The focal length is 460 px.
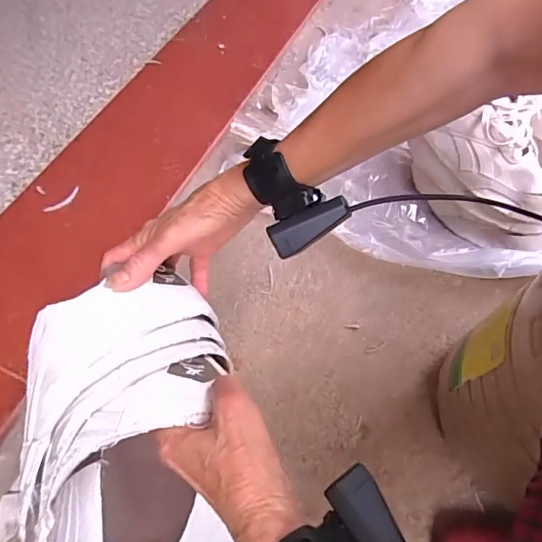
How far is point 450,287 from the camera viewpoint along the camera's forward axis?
1.973 feet

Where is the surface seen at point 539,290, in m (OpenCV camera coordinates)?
(0.197, 0.013, 0.324)

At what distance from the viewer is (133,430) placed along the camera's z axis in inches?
12.78

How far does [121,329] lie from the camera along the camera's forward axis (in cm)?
36.0

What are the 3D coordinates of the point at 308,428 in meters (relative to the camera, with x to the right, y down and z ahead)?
(0.046, 0.172, 0.541)

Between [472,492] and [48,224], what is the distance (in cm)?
61.1

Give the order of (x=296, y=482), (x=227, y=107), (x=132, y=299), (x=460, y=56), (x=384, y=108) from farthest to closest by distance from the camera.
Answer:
(x=227, y=107) > (x=296, y=482) > (x=132, y=299) > (x=384, y=108) > (x=460, y=56)

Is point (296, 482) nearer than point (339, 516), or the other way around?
point (339, 516)

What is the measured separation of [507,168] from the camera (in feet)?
1.823

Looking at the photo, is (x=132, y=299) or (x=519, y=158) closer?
(x=132, y=299)

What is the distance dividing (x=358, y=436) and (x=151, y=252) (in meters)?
0.325

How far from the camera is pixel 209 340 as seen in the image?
1.287ft

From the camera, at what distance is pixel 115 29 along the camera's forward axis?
2.785 feet

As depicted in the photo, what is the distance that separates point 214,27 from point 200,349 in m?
0.676

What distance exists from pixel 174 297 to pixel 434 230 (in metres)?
0.395

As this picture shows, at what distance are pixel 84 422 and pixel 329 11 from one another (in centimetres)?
80.6

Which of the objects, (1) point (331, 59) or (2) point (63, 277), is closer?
(2) point (63, 277)

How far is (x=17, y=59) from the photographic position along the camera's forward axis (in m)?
0.838

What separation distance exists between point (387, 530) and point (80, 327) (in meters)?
0.247

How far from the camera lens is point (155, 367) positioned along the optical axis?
13.94 inches

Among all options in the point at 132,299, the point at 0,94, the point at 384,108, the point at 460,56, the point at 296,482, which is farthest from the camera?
the point at 0,94

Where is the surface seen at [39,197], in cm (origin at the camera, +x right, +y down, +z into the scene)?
(-31.9, -10.7, 67.4)

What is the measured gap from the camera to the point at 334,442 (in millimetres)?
535
